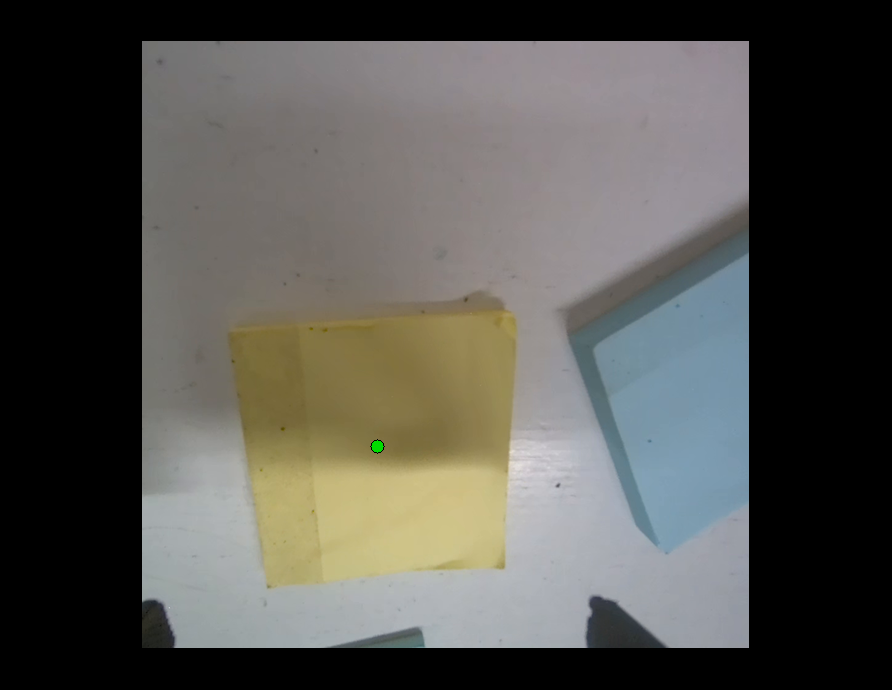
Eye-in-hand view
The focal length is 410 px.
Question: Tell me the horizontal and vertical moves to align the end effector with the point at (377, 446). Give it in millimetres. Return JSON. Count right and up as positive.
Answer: {"right_mm": -3, "up_mm": 17}

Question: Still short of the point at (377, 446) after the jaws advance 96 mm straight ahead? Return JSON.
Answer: {"estimate": false}

